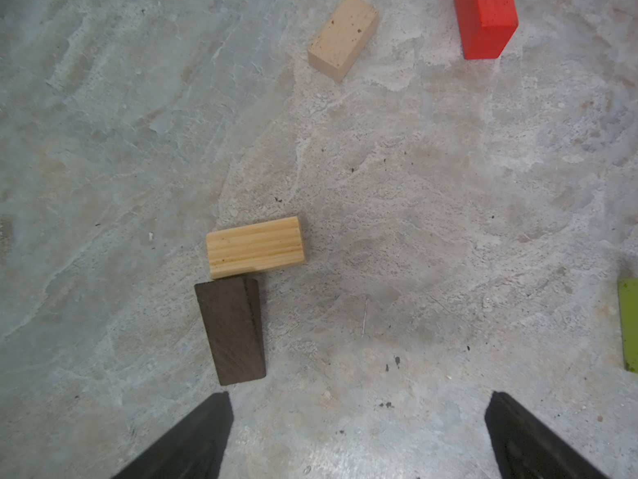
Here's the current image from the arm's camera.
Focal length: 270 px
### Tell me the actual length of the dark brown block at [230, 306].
2.5in.

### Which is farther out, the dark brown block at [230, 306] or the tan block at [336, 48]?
The tan block.

